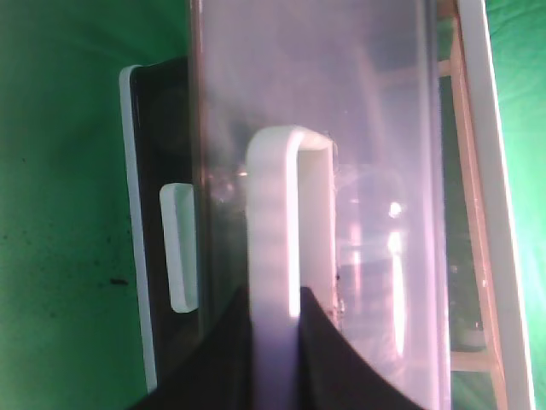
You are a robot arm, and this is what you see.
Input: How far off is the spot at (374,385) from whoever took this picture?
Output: Maybe 7.1 centimetres.
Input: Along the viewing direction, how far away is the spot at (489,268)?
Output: It's about 26.1 centimetres away.
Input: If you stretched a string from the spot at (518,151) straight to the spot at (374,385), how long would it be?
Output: I'd say 43.9 centimetres.
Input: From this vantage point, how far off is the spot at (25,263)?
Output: Its depth is about 29.1 centimetres.
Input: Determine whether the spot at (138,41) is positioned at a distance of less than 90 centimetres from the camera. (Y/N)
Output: Y
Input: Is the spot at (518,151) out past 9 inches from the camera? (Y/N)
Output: Y
